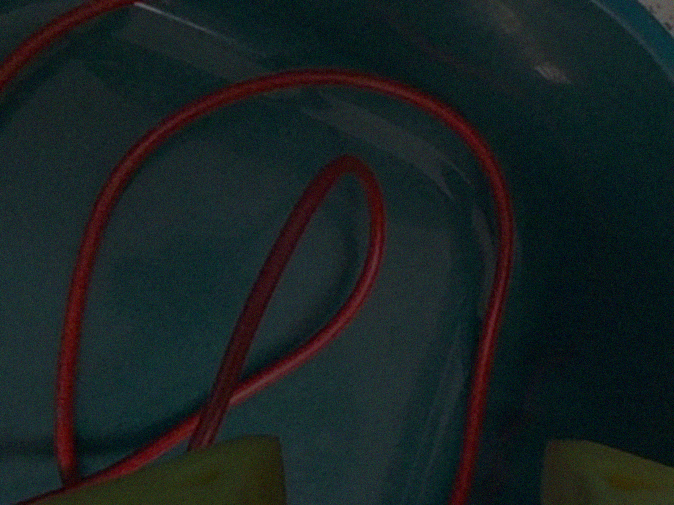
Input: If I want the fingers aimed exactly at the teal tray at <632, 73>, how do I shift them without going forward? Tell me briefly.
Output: Roughly 3.5 centimetres right and 3.7 centimetres up.
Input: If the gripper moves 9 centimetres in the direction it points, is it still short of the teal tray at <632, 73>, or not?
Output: no
